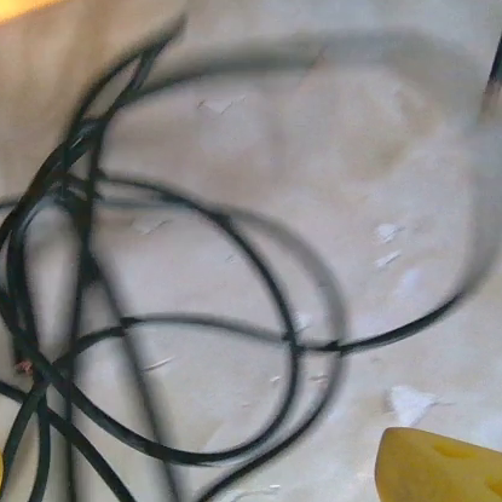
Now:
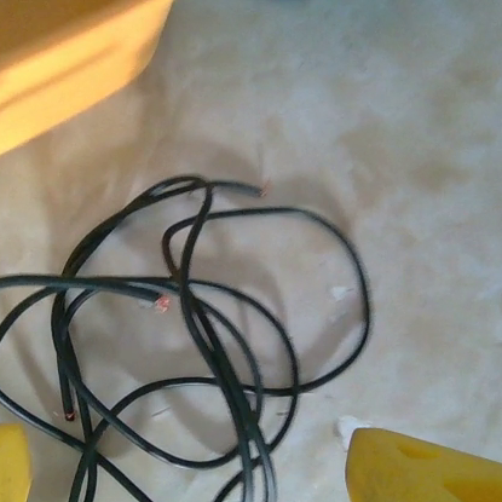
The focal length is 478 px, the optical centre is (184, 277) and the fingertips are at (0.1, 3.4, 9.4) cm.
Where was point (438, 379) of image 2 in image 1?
out of view
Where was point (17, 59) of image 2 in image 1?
out of view
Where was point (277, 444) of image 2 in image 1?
[311, 417]
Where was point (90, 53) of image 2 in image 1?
out of view
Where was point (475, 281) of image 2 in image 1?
out of view
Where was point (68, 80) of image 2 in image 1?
out of view
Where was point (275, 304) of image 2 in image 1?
[306, 238]
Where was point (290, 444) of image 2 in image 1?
[328, 418]
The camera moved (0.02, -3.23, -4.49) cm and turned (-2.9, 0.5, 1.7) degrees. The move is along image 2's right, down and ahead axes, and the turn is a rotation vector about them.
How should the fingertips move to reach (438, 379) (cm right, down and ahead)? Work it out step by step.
In image 1: out of view, so can't triangulate
Depth by eye ≈ 20.5 cm
Right of the camera = (x - centre x) × depth / focal length = (438 - 184) × 20.5 / 478 = 10.9 cm
Down from the camera = (y - centre y) × depth / focal length = (379 - 277) × 20.5 / 478 = 4.4 cm
From the fingertips = (right, down, depth) - fingertips = (10.9, 4.4, 20.5) - (0.1, 3.4, 9.4) = (10.8, 1.0, 11.1) cm
Is that point where the fingertips would close? no
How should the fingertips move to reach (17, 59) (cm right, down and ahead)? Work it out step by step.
In image 1: out of view, so can't triangulate
Depth by eye ≈ 12.8 cm
Right of the camera = (x - centre x) × depth / focal length = (17 - 184) × 12.8 / 478 = -4.5 cm
Down from the camera = (y - centre y) × depth / focal length = (59 - 277) × 12.8 / 478 = -5.8 cm
From the fingertips = (right, down, depth) - fingertips = (-4.5, -5.8, 12.8) - (0.1, 3.4, 9.4) = (-4.6, -9.2, 3.4) cm
Is that point where the fingertips would close? no
